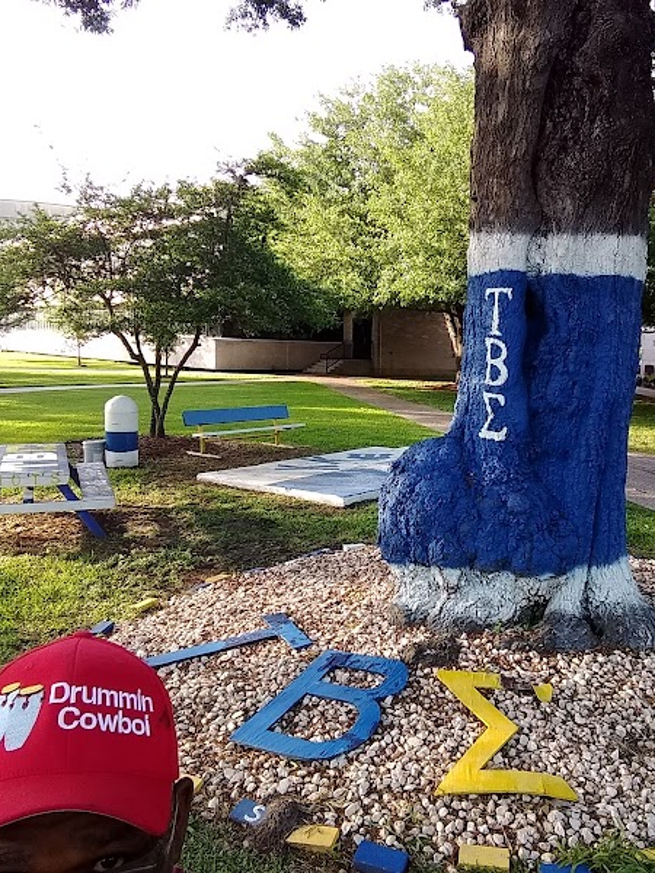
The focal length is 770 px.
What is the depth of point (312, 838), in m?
2.596
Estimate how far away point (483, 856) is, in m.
2.533
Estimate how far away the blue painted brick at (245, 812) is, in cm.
273.4
